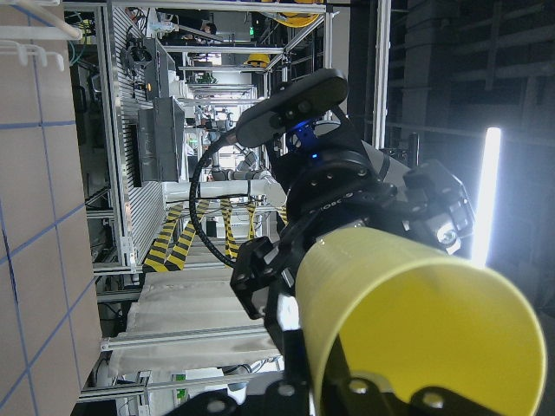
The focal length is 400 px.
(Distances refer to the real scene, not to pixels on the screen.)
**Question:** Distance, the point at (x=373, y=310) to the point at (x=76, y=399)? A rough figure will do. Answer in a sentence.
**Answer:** The vector from the point at (x=373, y=310) to the point at (x=76, y=399) has a length of 118 cm.

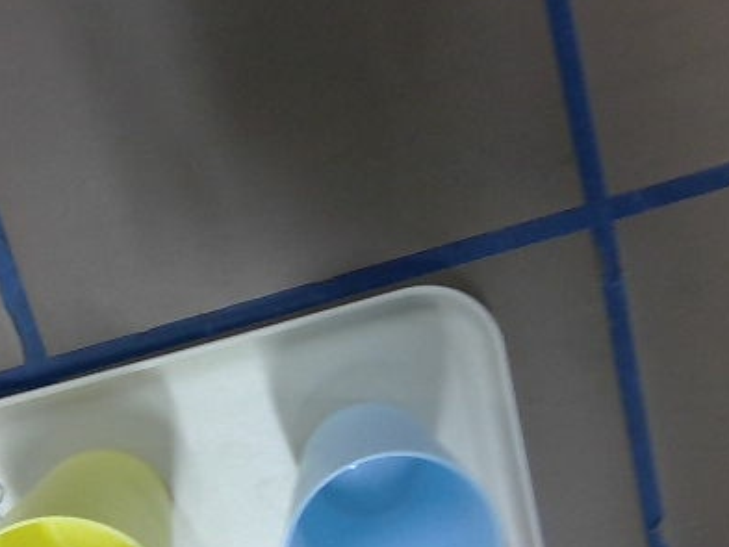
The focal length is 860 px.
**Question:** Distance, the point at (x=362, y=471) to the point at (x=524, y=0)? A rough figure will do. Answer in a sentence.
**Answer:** The vector from the point at (x=362, y=471) to the point at (x=524, y=0) has a length of 20 cm.

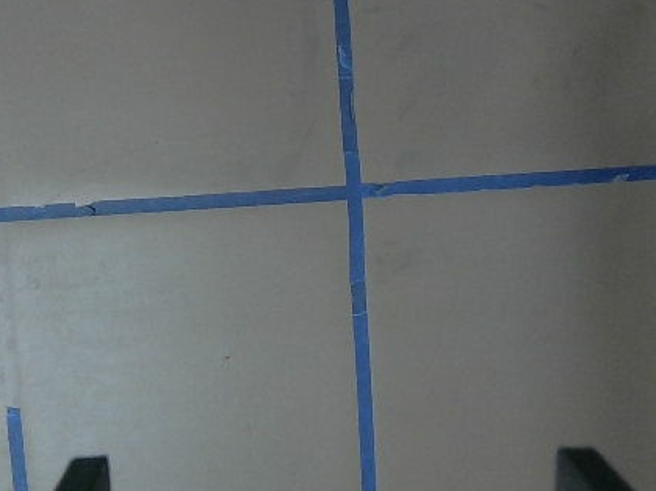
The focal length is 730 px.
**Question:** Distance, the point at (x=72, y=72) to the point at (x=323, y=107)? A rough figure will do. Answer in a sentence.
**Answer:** The vector from the point at (x=72, y=72) to the point at (x=323, y=107) has a length of 17 cm.

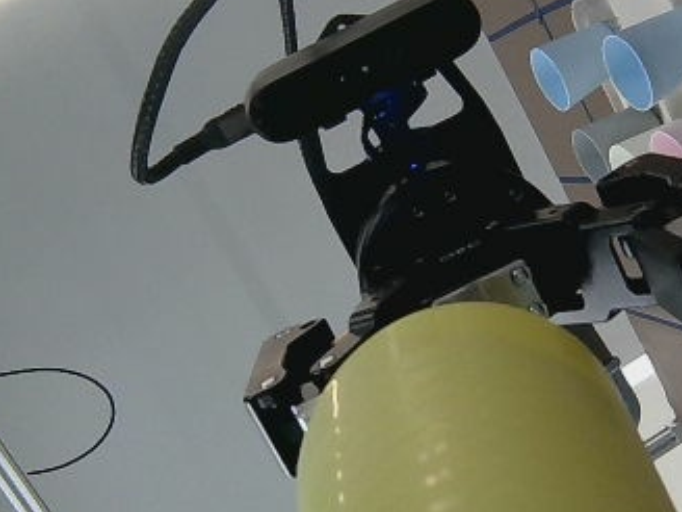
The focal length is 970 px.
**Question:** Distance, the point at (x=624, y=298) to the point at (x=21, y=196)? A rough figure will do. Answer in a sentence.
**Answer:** The vector from the point at (x=624, y=298) to the point at (x=21, y=196) has a length of 178 cm.

